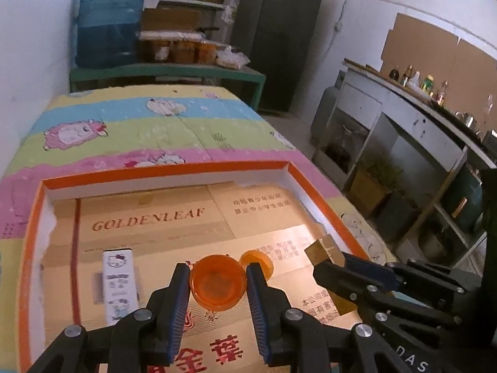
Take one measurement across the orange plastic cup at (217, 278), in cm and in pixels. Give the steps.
Actual size ≈ 3.2 cm
Opposite edges: (216, 254), (220, 312)
Size in the image = √((220 − 216)² + (312 − 254)²) = 58 px
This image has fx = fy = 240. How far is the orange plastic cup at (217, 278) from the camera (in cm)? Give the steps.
Distance = focal length × actual size ÷ size in the image = 240 × 3.2 ÷ 58 = 13.2 cm
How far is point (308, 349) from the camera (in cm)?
6.0
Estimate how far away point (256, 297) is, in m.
0.092
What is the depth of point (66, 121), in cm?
35.5
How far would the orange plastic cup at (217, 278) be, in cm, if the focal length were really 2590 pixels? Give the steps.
Distance = focal length × actual size ÷ size in the image = 2590 × 3.2 ÷ 58 = 142.9 cm
